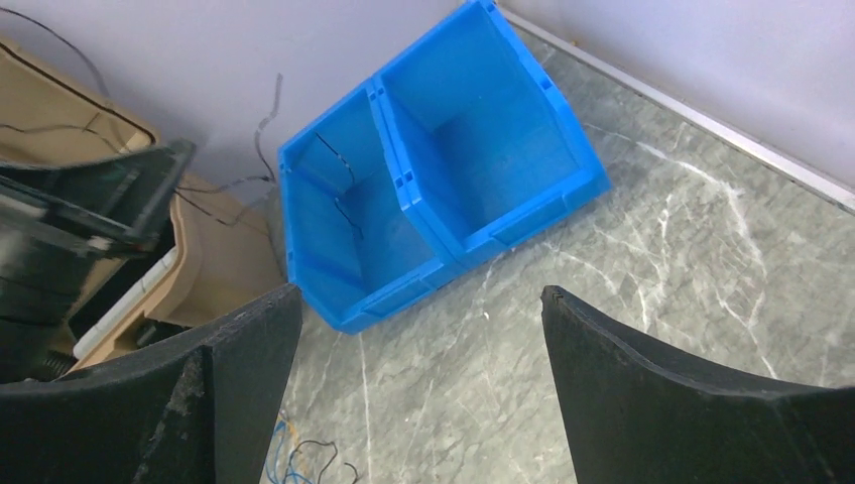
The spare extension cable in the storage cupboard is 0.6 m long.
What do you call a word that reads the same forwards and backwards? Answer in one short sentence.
A word that reads the same both ways is called a palindrome.
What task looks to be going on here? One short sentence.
It looks like thin dark cable-like pieces are being placed into or picked out of a divided container.
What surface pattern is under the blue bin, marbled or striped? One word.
Marbled
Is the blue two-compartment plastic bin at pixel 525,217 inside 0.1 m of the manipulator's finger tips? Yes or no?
no
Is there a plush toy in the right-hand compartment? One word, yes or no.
No
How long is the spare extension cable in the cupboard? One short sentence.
The spare extension cable is 0.6 m long.
